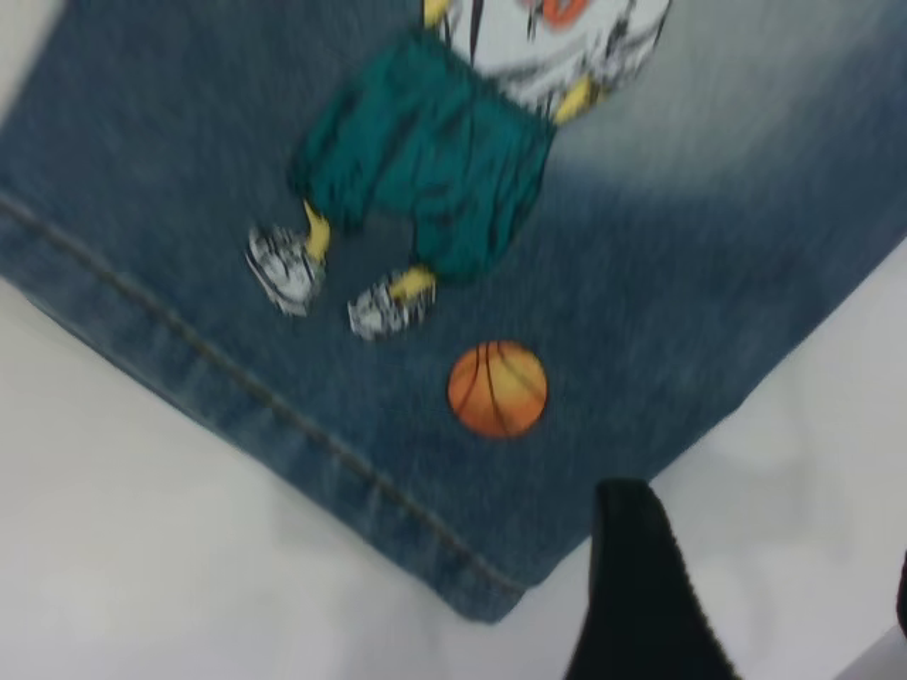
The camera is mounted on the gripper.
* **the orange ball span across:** 2.8 centimetres
